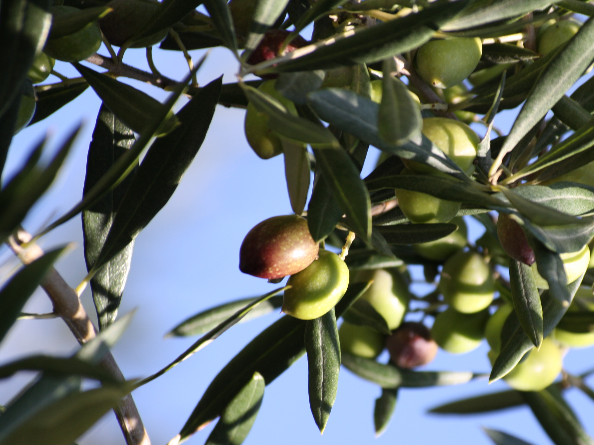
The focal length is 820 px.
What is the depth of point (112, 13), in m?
0.22
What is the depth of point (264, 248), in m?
0.21
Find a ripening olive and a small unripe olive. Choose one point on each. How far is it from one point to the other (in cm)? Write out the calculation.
Ripening olive: pixel (277, 247), depth ≈ 20.7 cm
Small unripe olive: pixel (262, 126), depth ≈ 21.5 cm
Gap in the image plane ≈ 3.2 cm
Depth gap = 21.5 − 20.7 = 0.8 cm
Total distance = √(gap in the image plane² + depth gap²) = √(3.2² + 0.8²) = 3.3 cm
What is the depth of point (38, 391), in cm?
18.5
